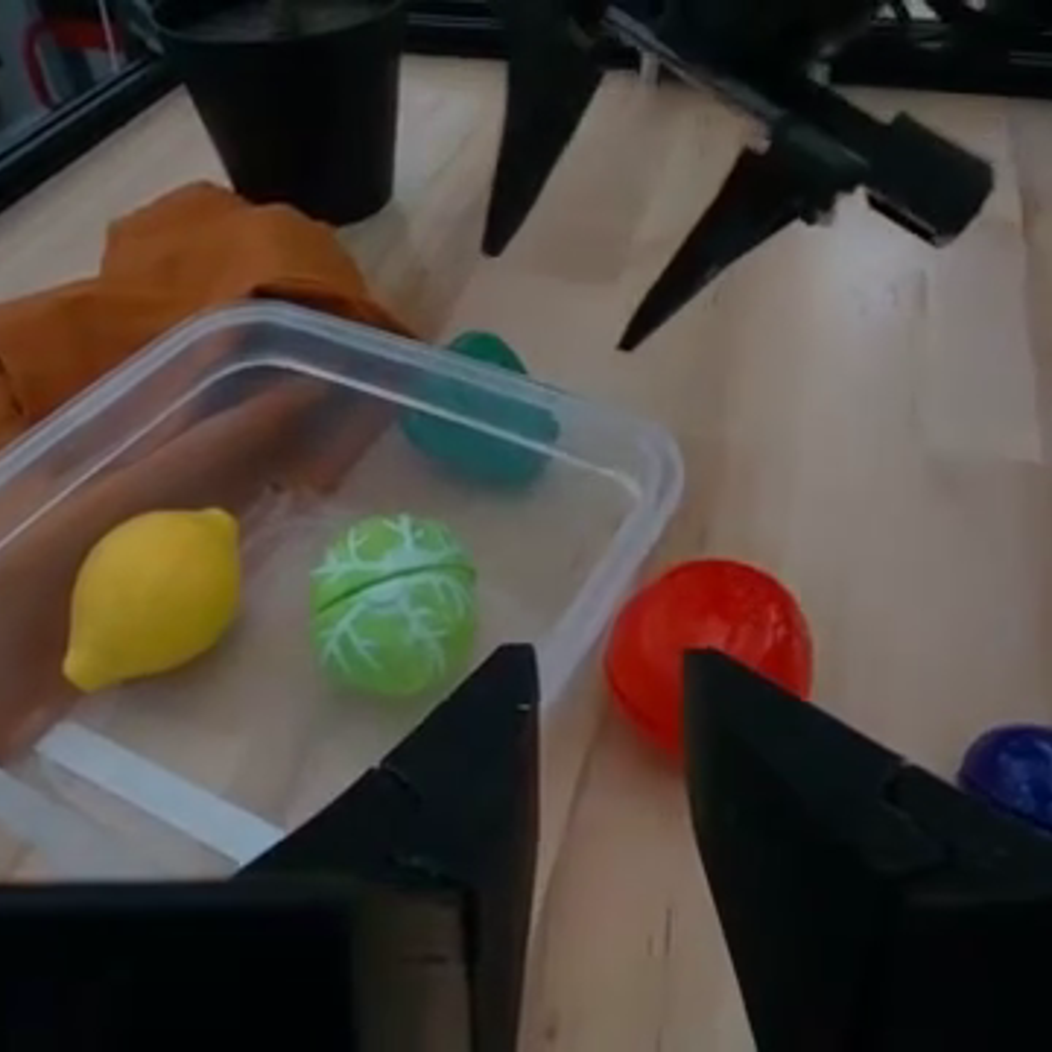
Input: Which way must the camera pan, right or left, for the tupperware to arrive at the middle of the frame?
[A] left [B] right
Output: [A] left
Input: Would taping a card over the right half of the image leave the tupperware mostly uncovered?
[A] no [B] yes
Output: [B] yes
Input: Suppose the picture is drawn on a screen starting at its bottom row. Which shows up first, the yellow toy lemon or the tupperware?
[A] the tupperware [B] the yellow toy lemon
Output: [A] the tupperware
